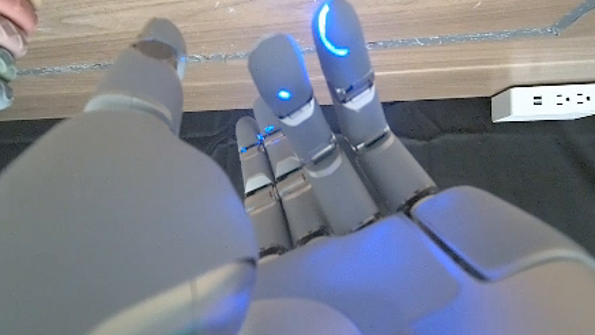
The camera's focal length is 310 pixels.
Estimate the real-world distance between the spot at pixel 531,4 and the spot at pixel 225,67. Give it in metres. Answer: ~0.324 m.
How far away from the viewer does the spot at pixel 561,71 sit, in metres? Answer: ~0.416 m.
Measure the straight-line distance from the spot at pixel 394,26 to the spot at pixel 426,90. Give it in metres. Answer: ~0.247 m.
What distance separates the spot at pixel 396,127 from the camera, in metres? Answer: ~0.577 m.
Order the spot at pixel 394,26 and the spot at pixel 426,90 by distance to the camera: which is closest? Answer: The spot at pixel 394,26.
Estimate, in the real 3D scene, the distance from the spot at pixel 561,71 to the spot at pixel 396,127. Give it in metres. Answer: ~0.249 m.
